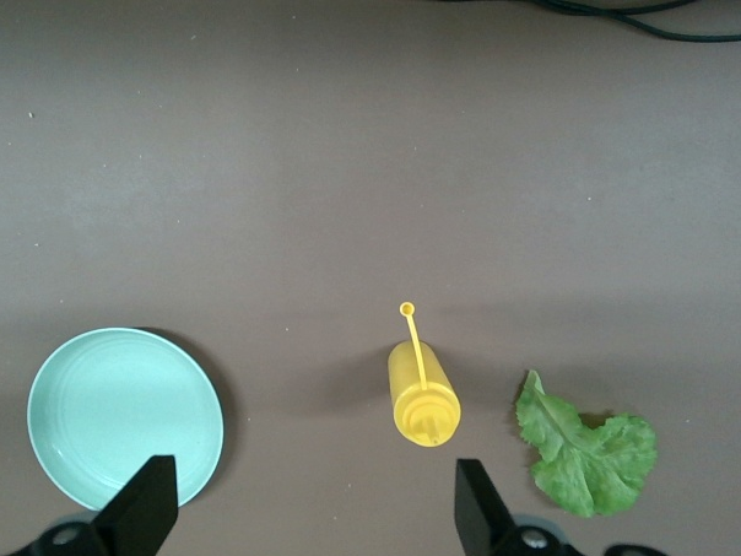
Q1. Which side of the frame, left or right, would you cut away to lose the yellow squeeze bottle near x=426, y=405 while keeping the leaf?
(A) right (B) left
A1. B

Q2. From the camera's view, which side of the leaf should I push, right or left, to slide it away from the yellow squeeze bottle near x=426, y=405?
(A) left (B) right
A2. A

